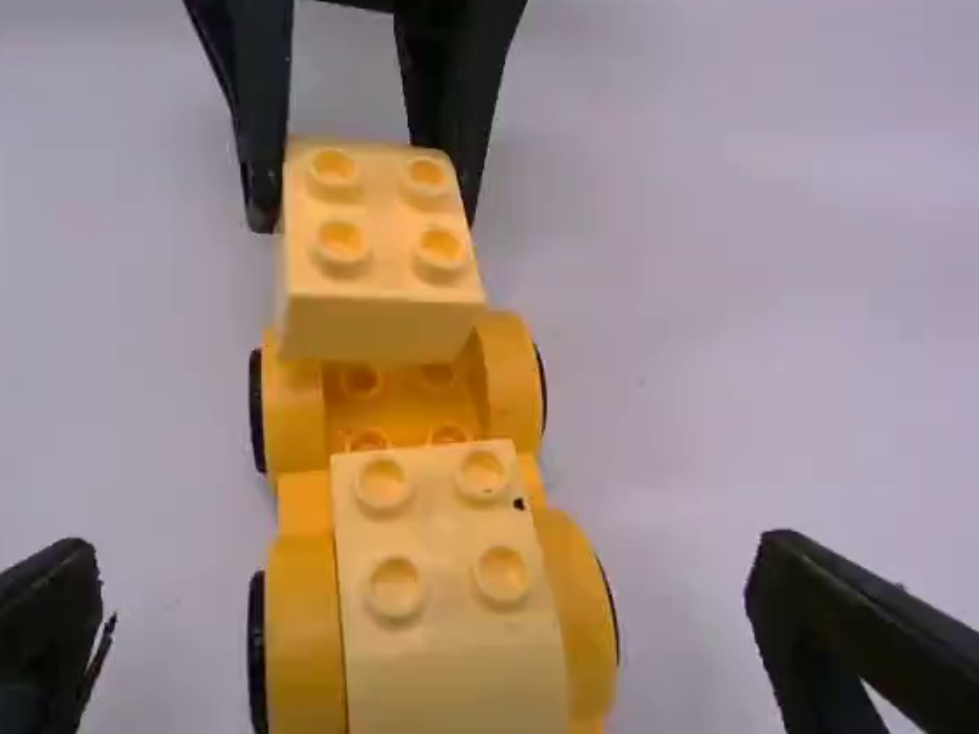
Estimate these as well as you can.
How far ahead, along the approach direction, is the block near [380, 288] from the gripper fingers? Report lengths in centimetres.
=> The block near [380, 288]: 3.2cm.
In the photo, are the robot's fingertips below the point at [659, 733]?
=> Nope.
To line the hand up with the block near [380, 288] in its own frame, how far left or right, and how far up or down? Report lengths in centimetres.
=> The gripper should go 0.8cm left and 3.0cm up.
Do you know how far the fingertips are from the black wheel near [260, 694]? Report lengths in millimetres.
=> The gap is 38mm.
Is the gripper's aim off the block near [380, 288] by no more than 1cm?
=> nope
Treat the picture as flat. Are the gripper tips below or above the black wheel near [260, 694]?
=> The gripper tips appear above the black wheel near [260, 694] in the picture.
